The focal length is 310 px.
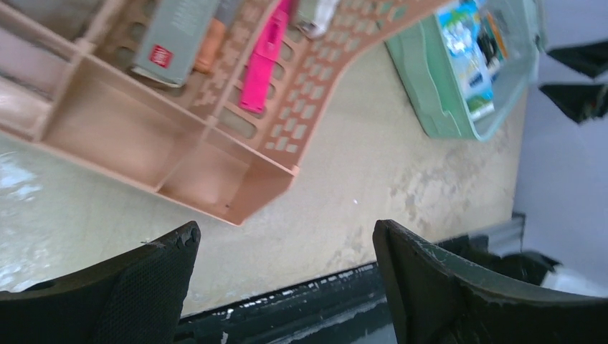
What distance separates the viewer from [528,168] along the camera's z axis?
2.462 ft

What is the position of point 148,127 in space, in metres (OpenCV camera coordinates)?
(-0.129, -0.038, 0.246)

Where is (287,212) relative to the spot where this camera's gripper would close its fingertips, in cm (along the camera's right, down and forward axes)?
(-1.7, 1.9, 21.8)

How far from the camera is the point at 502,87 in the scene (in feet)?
1.663

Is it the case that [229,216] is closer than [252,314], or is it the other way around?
[229,216]

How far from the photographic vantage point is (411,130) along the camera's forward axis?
0.477m

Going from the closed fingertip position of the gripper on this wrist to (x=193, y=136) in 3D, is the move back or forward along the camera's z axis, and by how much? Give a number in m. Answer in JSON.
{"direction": "forward", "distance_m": 0.076}

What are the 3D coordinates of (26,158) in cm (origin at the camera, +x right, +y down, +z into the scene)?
(-20.9, -1.3, 22.5)

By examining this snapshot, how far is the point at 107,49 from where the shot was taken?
0.239m

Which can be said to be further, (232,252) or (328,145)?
(328,145)

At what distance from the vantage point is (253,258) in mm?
348

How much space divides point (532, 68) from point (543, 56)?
27.0 centimetres

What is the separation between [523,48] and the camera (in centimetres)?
53.2

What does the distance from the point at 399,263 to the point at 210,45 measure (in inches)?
9.38

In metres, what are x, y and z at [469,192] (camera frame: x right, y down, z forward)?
(0.320, 0.034, 0.607)

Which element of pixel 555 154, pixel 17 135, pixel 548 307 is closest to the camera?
pixel 548 307

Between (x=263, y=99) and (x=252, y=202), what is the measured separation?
0.105 m

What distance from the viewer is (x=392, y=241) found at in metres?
0.130

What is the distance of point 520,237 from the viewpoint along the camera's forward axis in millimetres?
771

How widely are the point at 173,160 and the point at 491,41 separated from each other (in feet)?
1.741

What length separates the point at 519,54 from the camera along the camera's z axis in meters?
0.542

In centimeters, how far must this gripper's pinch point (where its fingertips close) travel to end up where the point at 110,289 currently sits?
8.1

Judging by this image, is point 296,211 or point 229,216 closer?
point 229,216

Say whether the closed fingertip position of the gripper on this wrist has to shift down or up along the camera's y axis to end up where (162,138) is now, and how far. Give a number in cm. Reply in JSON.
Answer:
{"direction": "up", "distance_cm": 5.5}

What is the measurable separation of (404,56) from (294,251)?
0.943 feet

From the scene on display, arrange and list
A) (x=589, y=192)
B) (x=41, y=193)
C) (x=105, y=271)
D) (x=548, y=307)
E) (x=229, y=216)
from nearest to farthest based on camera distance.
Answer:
(x=548, y=307), (x=105, y=271), (x=41, y=193), (x=229, y=216), (x=589, y=192)

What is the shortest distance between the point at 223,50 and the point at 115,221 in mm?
177
